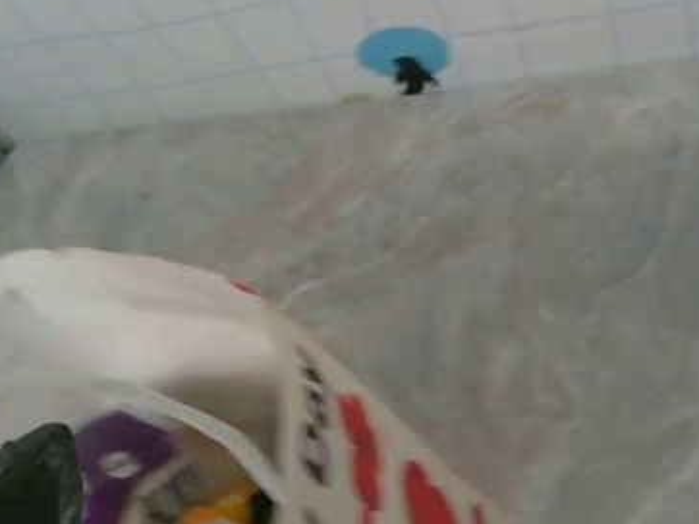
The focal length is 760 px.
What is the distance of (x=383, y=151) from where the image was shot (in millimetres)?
646

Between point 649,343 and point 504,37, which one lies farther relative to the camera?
point 504,37

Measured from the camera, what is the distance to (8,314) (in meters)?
0.33

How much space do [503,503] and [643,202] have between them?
0.22 metres

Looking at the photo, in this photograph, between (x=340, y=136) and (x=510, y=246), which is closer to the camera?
(x=510, y=246)

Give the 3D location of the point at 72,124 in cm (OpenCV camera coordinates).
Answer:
(-32.2, -16.2, 90.4)

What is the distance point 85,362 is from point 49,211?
0.51 m

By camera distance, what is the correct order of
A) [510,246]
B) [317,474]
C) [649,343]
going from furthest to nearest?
[510,246] > [649,343] > [317,474]

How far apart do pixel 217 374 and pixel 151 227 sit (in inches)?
15.89

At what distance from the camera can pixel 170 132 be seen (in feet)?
2.65

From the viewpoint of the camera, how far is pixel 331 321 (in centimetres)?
56.4

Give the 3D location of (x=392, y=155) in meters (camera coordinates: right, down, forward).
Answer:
(0.038, -0.091, 0.638)

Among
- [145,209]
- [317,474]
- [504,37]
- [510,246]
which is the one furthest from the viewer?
[145,209]

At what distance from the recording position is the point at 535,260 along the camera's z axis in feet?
1.69

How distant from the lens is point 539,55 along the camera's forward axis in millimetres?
624

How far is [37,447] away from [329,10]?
0.61 m

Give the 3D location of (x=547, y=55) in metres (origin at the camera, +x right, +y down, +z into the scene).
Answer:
(0.169, -0.177, 0.622)

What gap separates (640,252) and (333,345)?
0.22 meters

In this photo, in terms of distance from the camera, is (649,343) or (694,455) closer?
(694,455)

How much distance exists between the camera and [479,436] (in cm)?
46.2

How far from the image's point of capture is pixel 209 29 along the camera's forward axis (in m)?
0.71

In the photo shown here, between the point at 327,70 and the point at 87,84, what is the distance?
0.29m

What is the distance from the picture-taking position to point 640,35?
579 millimetres
